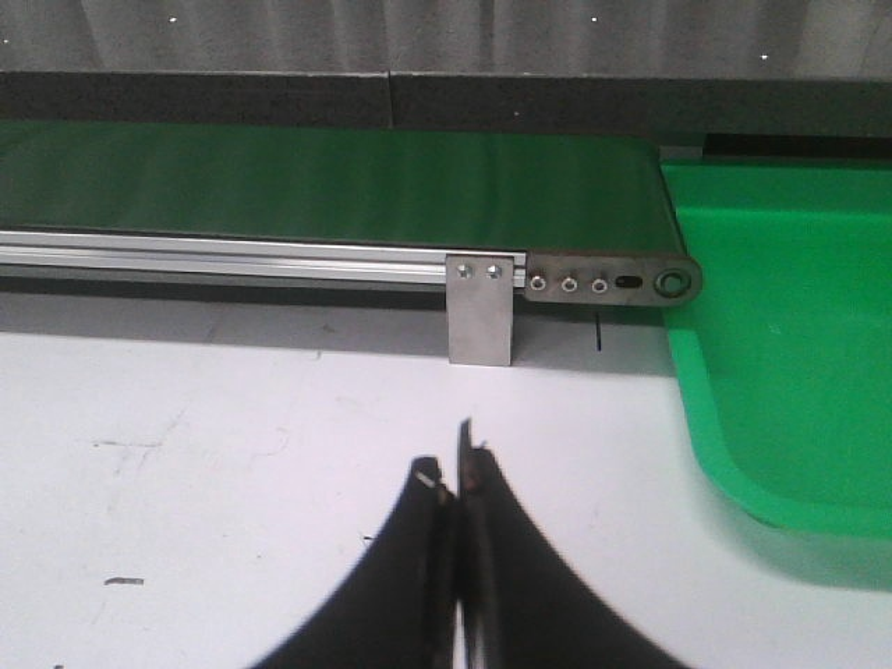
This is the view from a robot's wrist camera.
Measured at the fingertips, my distance to the green tray located at (782,349) is 31.4 cm.
